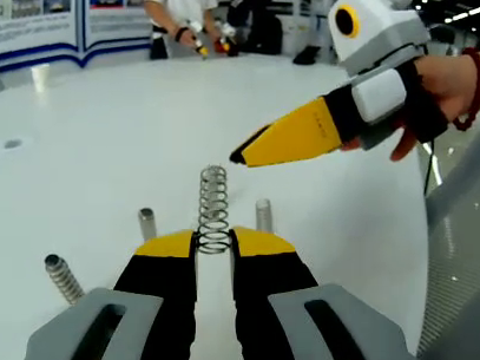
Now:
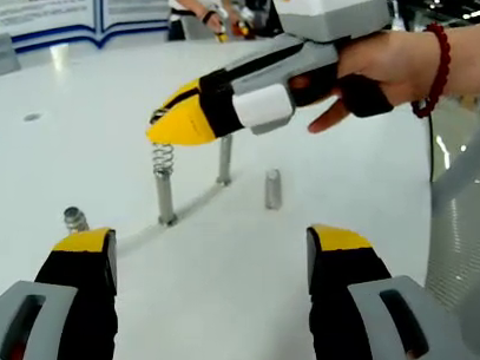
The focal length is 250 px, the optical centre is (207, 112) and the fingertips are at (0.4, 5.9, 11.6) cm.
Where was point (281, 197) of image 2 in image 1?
[272, 226]
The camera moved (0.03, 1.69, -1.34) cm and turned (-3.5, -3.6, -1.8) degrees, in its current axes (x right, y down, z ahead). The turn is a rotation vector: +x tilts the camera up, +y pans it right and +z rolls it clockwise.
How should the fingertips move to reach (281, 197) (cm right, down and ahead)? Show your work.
In image 1: (272, 226)
Lens distortion: too large to triangulate
Depth by eye ≈ 24.3 cm
Right of the camera ≈ 7.8 cm
Down from the camera ≈ 8.9 cm
From the fingertips = (right, down, depth) − fingertips = (7.8, 8.9, 24.3) − (0.4, 5.9, 11.6) = (7.4, 3.0, 12.7) cm
Between the fingers? no
